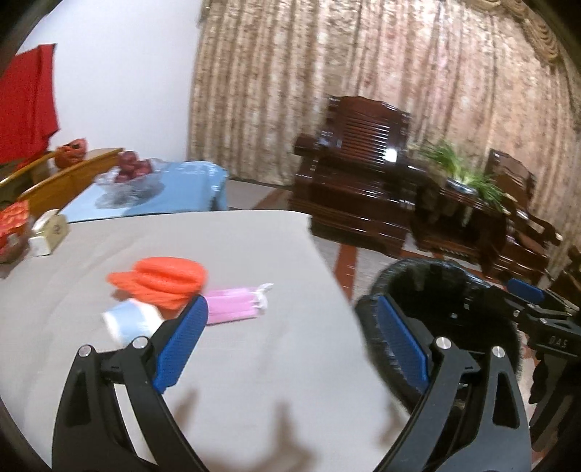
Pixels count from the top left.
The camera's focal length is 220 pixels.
1. Depth estimate for the pink packet at (232, 305), please.
Its depth is about 272 mm.
2. Identify whichever of the grey worktop at (254, 362) and point (342, 399) lies farther from the camera.
My answer is the grey worktop at (254, 362).
3. Compared to point (406, 213), how much farther from the lens is point (290, 179)?
The gap is 1012 mm.
4. distance from camera to the small pale-blue cup at (131, 322)?
Somewhere near 202 mm.
5. Given 200 mm, is point (228, 255) nearer the camera than that? (Y/N)
N
6. Work out how far point (462, 309) is from the camera's viewpoint.
I'd say 369 mm.
7. please estimate depth for point (396, 239)
1301 mm from the camera.
8. Compute the depth of point (297, 93) in camera coordinates.
I'd say 1805 mm.
